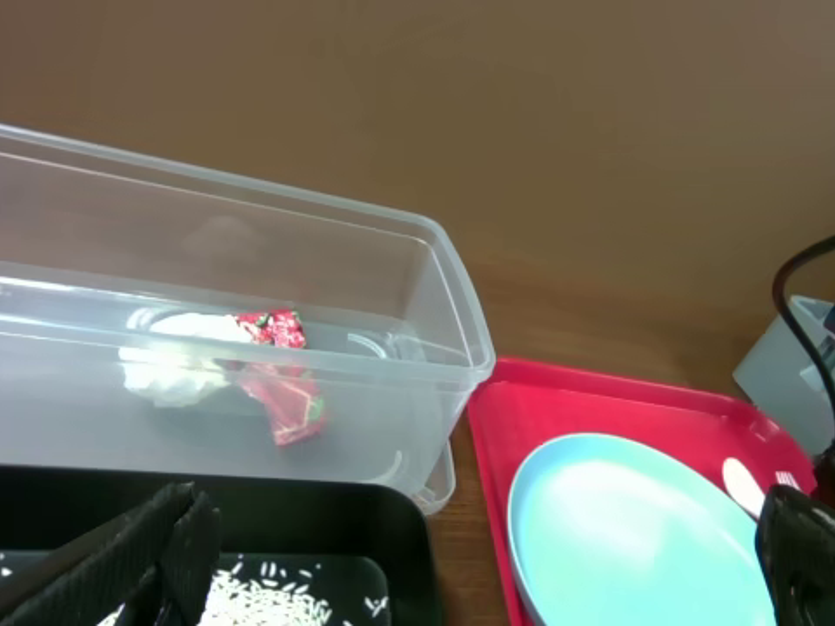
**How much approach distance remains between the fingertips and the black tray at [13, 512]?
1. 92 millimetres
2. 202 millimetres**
1

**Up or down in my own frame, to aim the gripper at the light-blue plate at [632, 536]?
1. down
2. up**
1

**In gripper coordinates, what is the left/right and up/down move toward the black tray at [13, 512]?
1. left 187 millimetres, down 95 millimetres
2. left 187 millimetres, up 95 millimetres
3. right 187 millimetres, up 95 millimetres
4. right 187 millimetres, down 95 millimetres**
1

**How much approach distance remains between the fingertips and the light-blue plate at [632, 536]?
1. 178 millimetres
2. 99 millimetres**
1

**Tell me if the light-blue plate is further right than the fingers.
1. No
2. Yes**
2

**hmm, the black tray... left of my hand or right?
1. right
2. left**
2

